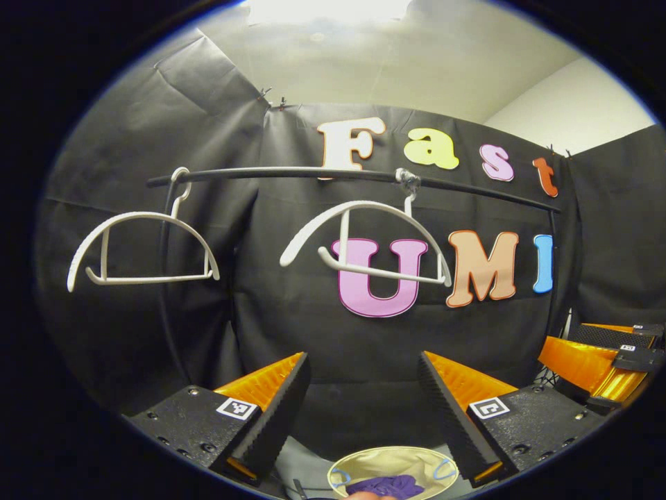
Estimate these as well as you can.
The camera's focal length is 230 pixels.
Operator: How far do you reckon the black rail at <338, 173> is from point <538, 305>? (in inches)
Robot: 35.5 inches
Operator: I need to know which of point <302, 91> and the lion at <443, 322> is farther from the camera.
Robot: No lion in view, so I can't say.
